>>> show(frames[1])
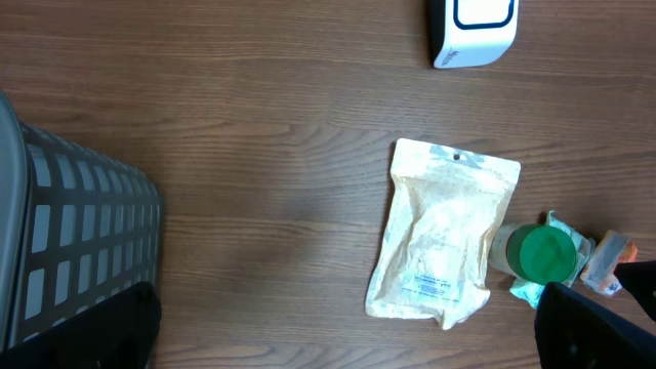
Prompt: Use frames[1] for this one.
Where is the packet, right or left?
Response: Right.

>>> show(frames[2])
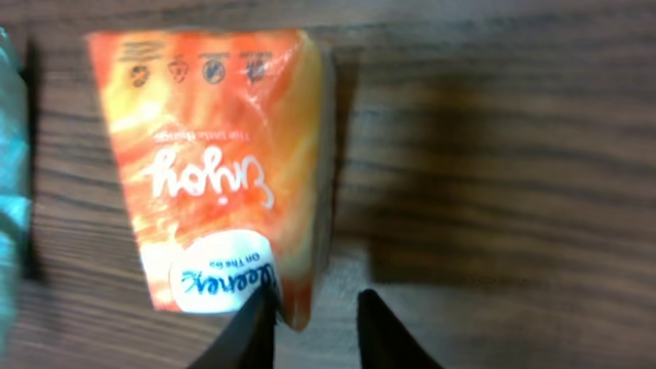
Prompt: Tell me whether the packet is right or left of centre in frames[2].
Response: Left.

